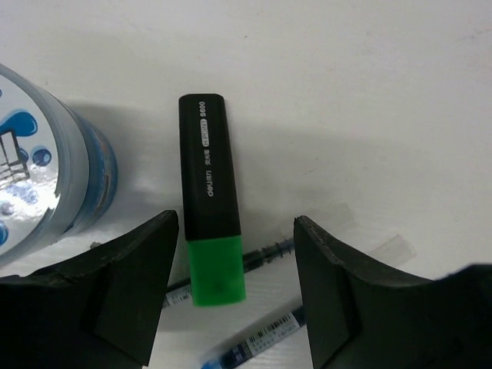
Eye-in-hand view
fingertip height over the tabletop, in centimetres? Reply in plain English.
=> The tips are 1.8 cm up.
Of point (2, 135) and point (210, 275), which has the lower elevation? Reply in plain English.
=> Point (210, 275) is lower.
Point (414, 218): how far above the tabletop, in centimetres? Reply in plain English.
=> It's 0.0 cm up.
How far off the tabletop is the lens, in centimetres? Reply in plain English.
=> It's 16.6 cm up.
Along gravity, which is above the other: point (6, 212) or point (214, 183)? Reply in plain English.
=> It's point (6, 212).
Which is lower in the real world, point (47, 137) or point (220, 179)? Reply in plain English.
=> It's point (220, 179).
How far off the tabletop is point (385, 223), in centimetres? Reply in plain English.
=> It's 0.0 cm up.
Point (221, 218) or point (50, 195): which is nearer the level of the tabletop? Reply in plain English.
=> It's point (221, 218).
